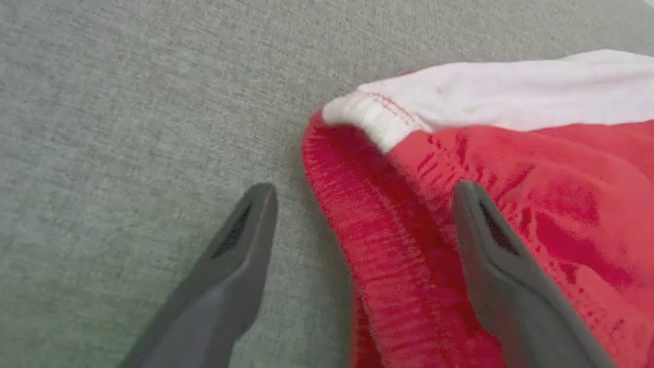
depth at the surface at [609, 1]:
0.28 m.
depth at the surface at [161, 52]:
0.13 m.
depth at the surface at [53, 100]:
0.11 m.
depth at the surface at [123, 173]:
0.11 m.
depth at the surface at [193, 77]:
0.13 m.
depth at the surface at [636, 158]:
0.19 m.
distance camera to the surface at [266, 234]:
0.10 m.
